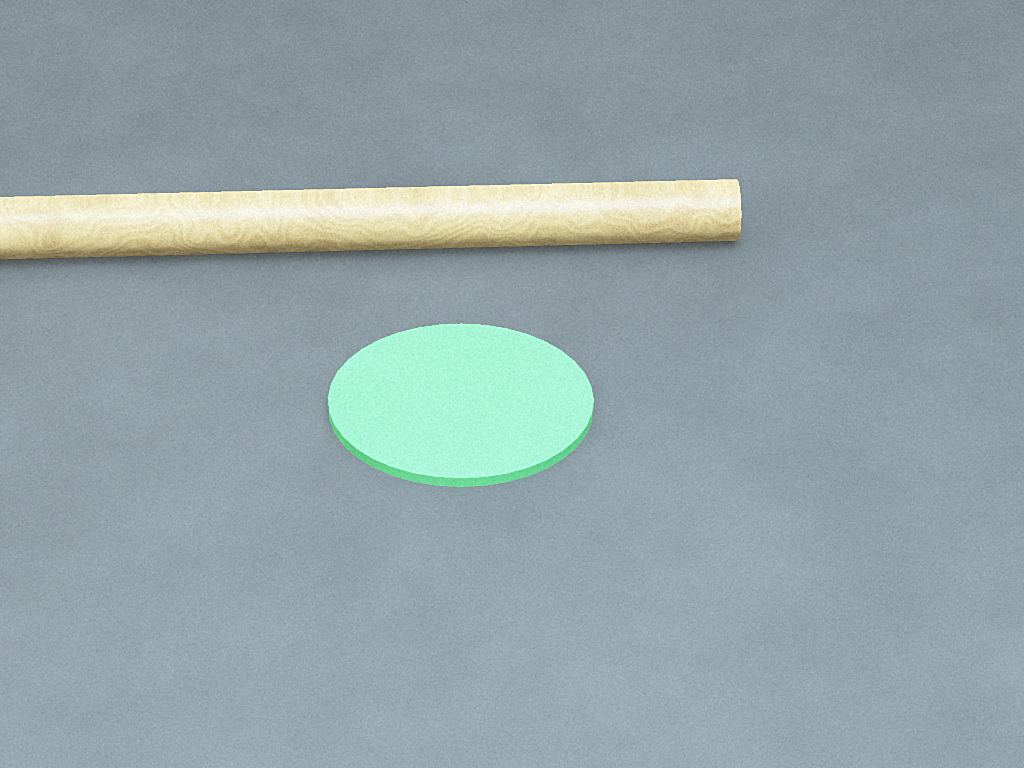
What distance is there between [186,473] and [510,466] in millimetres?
119

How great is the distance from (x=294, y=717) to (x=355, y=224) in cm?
27.7

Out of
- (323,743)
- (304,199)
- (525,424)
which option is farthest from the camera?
(304,199)

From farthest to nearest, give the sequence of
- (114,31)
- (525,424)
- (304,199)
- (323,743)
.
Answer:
(114,31) > (304,199) > (525,424) > (323,743)

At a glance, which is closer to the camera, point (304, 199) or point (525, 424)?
point (525, 424)

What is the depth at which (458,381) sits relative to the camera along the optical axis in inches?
49.74

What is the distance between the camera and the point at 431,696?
1.120 m

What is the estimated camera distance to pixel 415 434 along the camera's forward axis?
48.63 inches

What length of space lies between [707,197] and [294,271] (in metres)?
0.168

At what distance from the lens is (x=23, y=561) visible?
1178 mm

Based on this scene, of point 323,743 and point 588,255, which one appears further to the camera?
point 588,255

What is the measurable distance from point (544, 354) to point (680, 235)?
9.5 cm

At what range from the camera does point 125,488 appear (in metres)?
1.213

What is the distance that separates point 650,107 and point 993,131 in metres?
0.147

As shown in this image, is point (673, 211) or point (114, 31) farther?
point (114, 31)

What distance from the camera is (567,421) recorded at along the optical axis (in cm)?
124.3

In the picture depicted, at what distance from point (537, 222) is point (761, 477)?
168 millimetres

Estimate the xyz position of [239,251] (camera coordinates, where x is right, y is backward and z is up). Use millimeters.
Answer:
(-109, -1333, 53)

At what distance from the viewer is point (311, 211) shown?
132.6cm

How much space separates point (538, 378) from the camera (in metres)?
1.266

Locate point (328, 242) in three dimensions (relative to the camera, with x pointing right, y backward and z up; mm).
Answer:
(-73, -1330, 56)

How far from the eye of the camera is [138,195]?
1329mm

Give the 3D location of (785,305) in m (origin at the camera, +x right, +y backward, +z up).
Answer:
(0.108, -1.315, 0.031)
